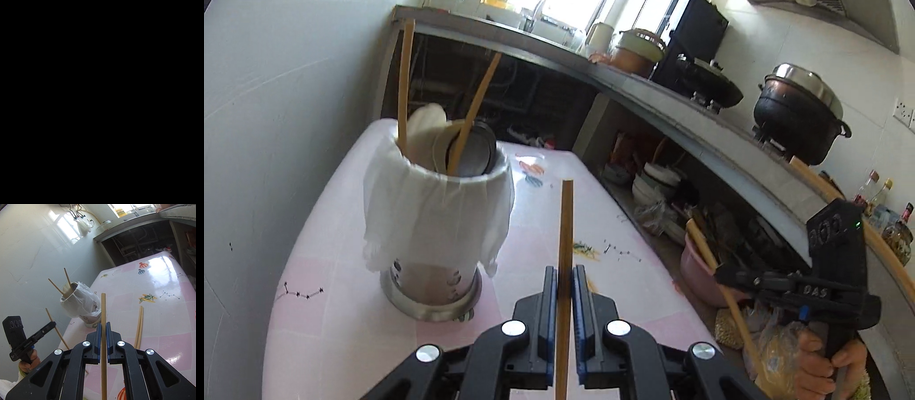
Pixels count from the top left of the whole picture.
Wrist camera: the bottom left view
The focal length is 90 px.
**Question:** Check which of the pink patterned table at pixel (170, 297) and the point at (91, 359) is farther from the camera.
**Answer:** the pink patterned table at pixel (170, 297)

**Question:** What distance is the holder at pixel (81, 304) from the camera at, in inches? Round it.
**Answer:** 12 inches, roughly.

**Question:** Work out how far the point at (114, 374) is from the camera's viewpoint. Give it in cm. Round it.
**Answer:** The depth is 19 centimeters.

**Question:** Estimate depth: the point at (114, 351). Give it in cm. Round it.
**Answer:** That's 7 centimeters.

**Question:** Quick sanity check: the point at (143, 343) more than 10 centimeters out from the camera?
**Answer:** Yes.

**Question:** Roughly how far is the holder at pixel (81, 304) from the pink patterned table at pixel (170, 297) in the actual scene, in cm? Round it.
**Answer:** About 30 centimeters.

